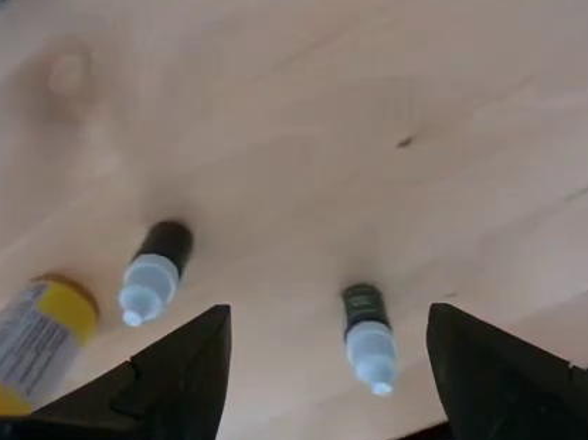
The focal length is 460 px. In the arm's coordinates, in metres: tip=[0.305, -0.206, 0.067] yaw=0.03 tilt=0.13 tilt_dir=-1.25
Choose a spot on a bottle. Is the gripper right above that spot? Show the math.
Bottle: at (153, 273)
Spot straight below the gripper: (293, 209)
Gap right in the picture ≈ -0.048 m
Gap up in the picture ≈ -0.011 m
Picture right, in the arm's axes = (cos(yaw), sin(yaw)) = (cos(0.03), sin(0.03)) = (1.000, 0.030)
Picture up, in the arm's axes = (-sin(yaw), cos(yaw)) = (-0.030, 1.000)
Move = gap right × picture right + gap up × picture up = -0.048 × (1.000, 0.030) + (-0.011) × (-0.030, 1.000) = (-0.048, -0.012) m
Target = tip + move = (0.305, -0.206) + (-0.048, -0.012) = (0.257, -0.218) m
Length of the move = √((-0.048)² + (-0.012)²) = 0.049 m
Lined up (within 0.02 m)? 0.049 ≥ 0.02, so no
